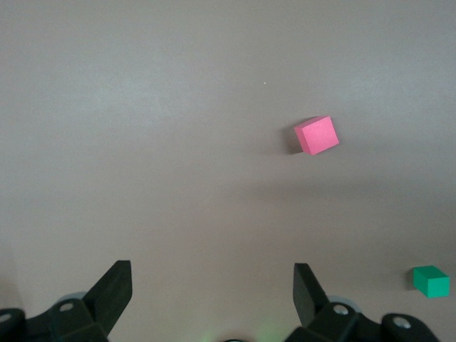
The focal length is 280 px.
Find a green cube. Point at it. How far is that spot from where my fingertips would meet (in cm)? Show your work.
Where the fingertips would meet: pixel (212, 278), depth ≈ 16.4 cm
Green cube: pixel (431, 281), depth ≈ 63.1 cm
Ahead = object depth − fingertip depth = 63.1 − 16.4 = 46.7 cm
Right of the fingertips ≈ 47.4 cm
Down from the fingertips ≈ 18.4 cm
Total distance = √(ahead² + right² + down²) = √(46.7² + 47.4² + 18.4²) = 69.0 cm
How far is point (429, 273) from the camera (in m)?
0.653
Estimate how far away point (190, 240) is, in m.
0.649
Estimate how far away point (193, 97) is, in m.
0.583
